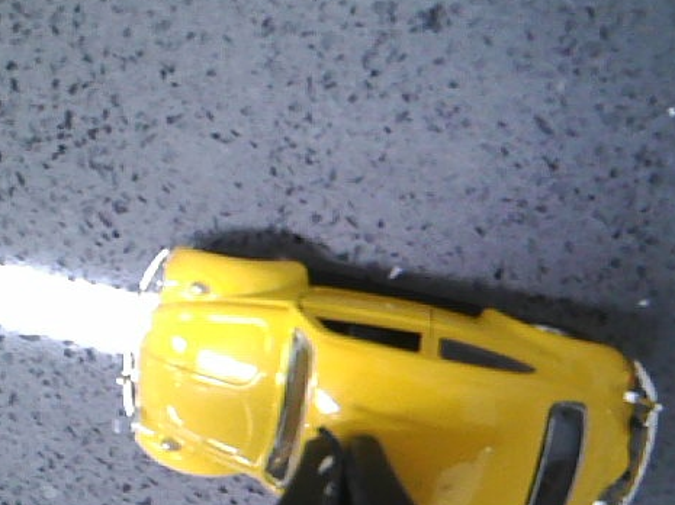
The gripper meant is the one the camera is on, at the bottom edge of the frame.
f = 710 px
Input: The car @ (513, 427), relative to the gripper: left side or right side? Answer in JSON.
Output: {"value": "right"}
